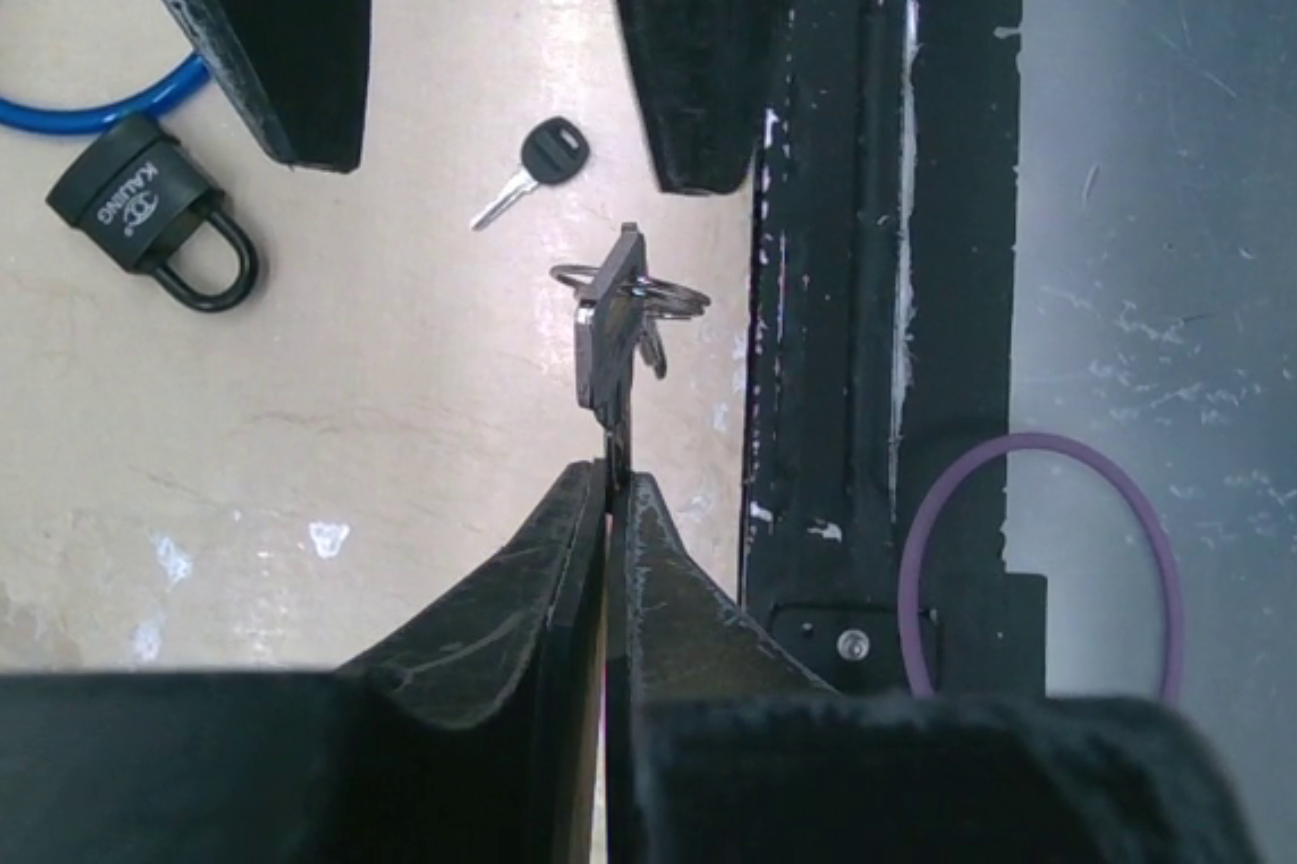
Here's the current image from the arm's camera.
### Is the black padlock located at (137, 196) less than 1 inch wide from edge to edge?
no

### Horizontally in the photo, is the path from the silver key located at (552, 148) to the black padlock to the right or to the left?
left

